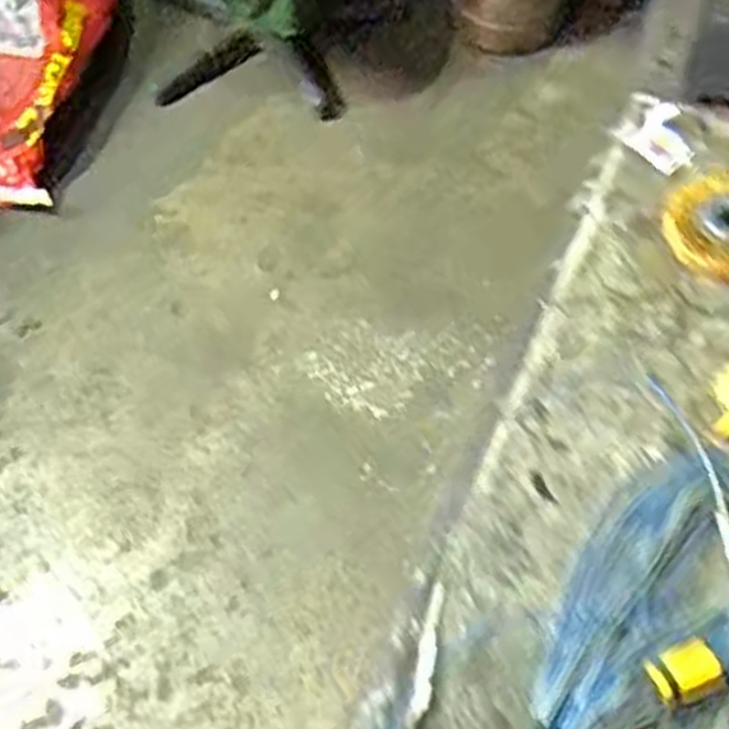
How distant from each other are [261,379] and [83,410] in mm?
255

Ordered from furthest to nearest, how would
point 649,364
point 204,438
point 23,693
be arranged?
point 204,438, point 23,693, point 649,364

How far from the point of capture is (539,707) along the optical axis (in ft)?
1.887

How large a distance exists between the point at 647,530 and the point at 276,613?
663 millimetres

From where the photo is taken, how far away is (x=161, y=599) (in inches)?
47.60

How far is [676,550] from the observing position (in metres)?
0.618

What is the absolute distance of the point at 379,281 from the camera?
4.793 feet

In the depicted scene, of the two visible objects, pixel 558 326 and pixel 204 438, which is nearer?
pixel 558 326

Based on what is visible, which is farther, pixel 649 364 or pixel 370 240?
pixel 370 240

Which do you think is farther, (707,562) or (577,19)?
(577,19)

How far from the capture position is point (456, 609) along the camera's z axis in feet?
2.018

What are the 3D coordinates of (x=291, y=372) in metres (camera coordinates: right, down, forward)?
(-0.106, 0.012, 1.376)

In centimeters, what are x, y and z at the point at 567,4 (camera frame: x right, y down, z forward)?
(36.3, -64.1, 167.5)

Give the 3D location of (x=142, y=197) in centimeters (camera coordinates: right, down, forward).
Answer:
(-36.9, -27.8, 158.3)

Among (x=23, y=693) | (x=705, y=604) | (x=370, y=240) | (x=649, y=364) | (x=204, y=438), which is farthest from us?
(x=370, y=240)

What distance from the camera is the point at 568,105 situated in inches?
67.90

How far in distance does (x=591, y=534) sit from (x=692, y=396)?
145mm

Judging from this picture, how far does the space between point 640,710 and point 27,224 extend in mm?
1291

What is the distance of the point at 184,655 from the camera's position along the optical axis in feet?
3.838

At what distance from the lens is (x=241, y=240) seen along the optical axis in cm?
151.8

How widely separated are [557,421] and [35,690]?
2.609 feet

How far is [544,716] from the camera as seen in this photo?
57.2 cm

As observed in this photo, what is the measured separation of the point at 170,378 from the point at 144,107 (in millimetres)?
561
